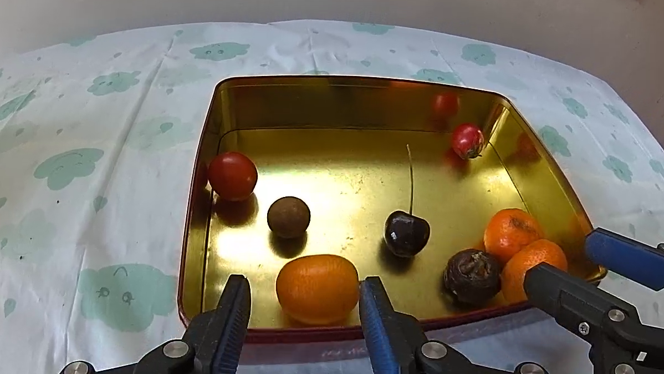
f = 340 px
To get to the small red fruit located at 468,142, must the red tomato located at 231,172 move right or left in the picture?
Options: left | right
right
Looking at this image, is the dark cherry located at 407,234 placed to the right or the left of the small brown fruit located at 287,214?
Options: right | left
right
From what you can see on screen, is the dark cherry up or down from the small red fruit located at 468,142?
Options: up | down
down
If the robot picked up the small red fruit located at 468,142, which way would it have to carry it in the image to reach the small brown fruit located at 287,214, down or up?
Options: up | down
down
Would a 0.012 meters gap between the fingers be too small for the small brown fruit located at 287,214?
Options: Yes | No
Yes
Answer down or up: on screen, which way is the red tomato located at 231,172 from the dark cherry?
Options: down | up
up
